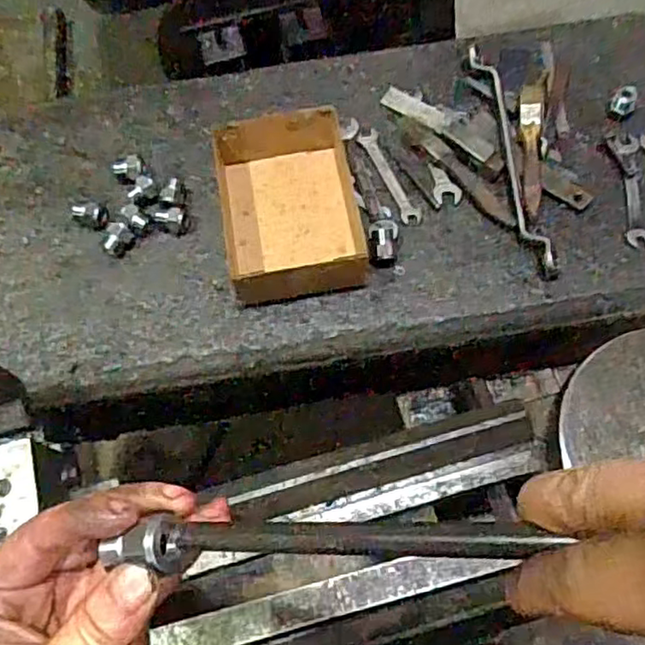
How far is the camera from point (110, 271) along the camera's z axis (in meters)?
0.587

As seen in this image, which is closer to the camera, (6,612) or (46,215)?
(6,612)

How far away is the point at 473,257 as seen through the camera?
0.577m

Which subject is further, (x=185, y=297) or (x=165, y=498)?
(x=185, y=297)

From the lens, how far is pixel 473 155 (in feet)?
1.975

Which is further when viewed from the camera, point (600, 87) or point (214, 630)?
point (600, 87)

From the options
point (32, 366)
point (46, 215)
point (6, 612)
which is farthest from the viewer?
point (46, 215)

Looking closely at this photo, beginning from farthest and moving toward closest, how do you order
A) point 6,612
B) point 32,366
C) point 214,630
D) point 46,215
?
1. point 46,215
2. point 32,366
3. point 214,630
4. point 6,612

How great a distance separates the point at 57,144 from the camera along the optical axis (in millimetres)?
653

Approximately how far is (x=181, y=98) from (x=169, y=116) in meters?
0.030

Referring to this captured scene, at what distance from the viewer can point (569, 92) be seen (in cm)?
63.4

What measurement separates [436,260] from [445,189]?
0.073m

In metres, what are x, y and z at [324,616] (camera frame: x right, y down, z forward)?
(0.001, 0.194, 0.428)

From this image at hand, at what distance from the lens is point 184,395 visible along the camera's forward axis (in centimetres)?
54.0

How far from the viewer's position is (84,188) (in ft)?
2.027

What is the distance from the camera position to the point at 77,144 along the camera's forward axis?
651 mm

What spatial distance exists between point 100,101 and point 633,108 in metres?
0.537

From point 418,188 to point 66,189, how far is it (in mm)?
338

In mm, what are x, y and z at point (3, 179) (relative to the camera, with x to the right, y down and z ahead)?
(-314, -141, 637)

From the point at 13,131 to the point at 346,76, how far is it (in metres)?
0.348

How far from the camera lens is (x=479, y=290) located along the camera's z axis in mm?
564

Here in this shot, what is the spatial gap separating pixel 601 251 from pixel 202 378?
0.363 m

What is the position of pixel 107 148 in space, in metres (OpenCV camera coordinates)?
(-0.214, -0.173, 0.643)
